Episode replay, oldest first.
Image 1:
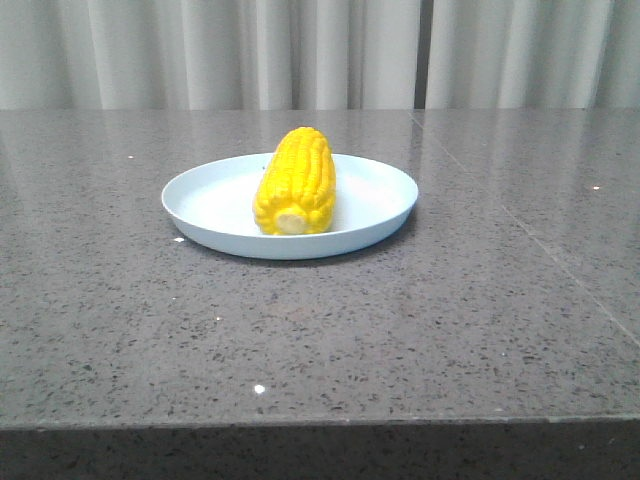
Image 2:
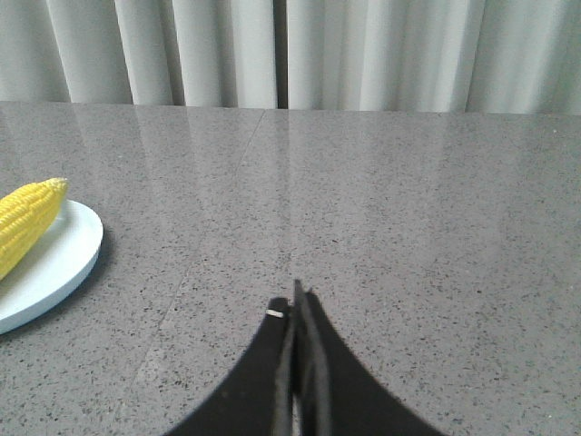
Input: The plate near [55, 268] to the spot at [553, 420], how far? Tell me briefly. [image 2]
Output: Roughly 37.1 cm.
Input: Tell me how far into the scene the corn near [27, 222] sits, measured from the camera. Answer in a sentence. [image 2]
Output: I'd say 37.3 cm.
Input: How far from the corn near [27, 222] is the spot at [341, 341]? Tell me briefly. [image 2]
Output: Approximately 36.3 cm.
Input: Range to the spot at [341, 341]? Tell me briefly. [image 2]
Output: About 8.9 cm from the camera.
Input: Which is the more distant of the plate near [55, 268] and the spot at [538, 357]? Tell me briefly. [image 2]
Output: The plate near [55, 268], by depth.
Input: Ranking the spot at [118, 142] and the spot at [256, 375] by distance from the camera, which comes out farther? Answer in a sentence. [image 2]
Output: The spot at [118, 142] is deeper.
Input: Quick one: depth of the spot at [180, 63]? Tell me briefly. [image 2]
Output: About 73.1 cm.
